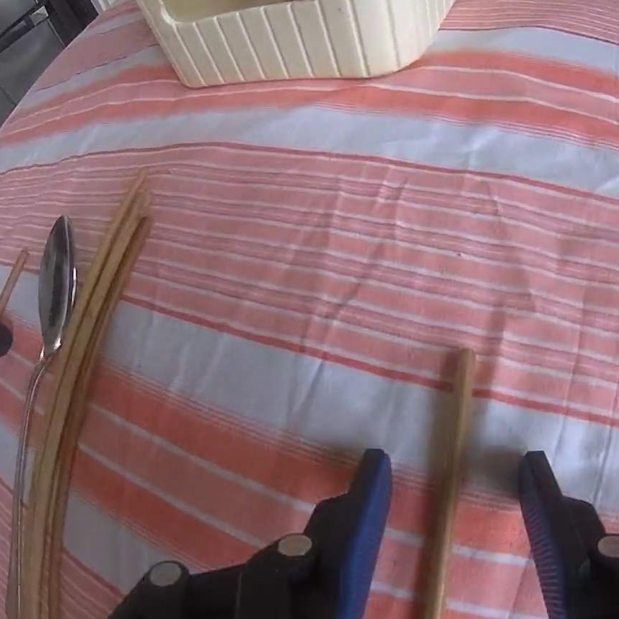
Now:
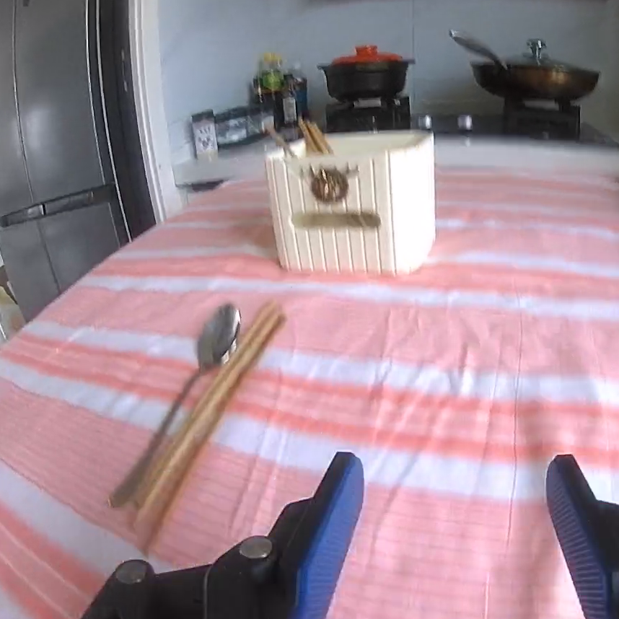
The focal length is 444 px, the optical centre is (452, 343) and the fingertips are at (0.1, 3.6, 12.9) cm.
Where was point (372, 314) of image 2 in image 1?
[301, 192]
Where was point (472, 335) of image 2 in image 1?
[517, 269]
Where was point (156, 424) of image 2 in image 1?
[12, 476]
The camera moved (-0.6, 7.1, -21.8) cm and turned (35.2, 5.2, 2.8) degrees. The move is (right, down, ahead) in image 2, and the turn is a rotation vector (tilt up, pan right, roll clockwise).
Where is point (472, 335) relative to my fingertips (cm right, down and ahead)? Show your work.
Match in image 1: (517, 269)
Lens distortion: small
With the camera's turn undone = (517, 269) rotated by (-35.2, -5.2, -2.8) degrees = (482, 554)
Disparity in y = 554 − 335 = 219 px
Pixels from centre = 554 − 343 = 211 px
Depth = (focal length × move down − pixels from centre × move ahead) ÷ disparity = (444 × 7.1 − 211 × (-21.8)) ÷ 219 = (3152.4 − (-4599.8)) ÷ 219 = 7752.2 ÷ 219 = 35.4 cm
Right of the camera = (x − centre x) × depth ÷ focal length = (472 − 452) × 35.4 ÷ 444 = 1.6 cm
Down from the camera = (y − centre y) × depth ÷ focal length = (335 − 343) × 35.4 ÷ 444 = -0.6 cm
Offset = (right, down, depth) − fingertips = (1.6, -0.6, 35.4) − (0.1, 3.6, 12.9) = (1.5, -4.2, 22.5) cm
Would the fingertips close on that exact spot? no
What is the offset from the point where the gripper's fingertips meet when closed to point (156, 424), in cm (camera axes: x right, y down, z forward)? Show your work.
Match in image 1: (12, 476)
Lens distortion: too large to triangulate
Depth ≈ 26.2 cm
Right of the camera ≈ -21.1 cm
Down from the camera ≈ 5.8 cm
Offset = (right, down, depth) − fingertips = (-21.1, 5.8, 26.2) − (0.1, 3.6, 12.9) = (-21.2, 2.2, 13.3) cm
Would the fingertips close on that exact spot? no
